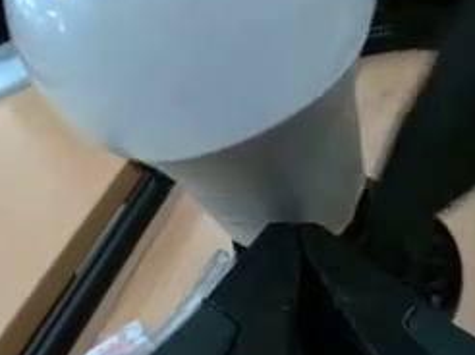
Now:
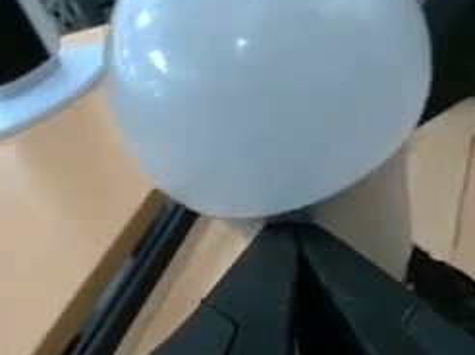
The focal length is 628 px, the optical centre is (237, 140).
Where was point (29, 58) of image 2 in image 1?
hidden
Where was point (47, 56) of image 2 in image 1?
hidden
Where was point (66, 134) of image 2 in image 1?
hidden
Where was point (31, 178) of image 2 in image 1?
[24, 139]
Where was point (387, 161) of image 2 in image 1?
moved
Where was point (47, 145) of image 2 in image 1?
[39, 106]
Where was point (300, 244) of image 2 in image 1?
on the gripper
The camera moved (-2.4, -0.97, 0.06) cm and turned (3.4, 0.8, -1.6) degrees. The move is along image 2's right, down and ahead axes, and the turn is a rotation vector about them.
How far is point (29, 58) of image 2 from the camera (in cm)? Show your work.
Match in image 1: hidden, so can't triangulate
Depth ≈ 100.9 cm
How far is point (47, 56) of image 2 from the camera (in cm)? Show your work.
Match in image 1: hidden, so can't triangulate
Depth ≈ 102.0 cm
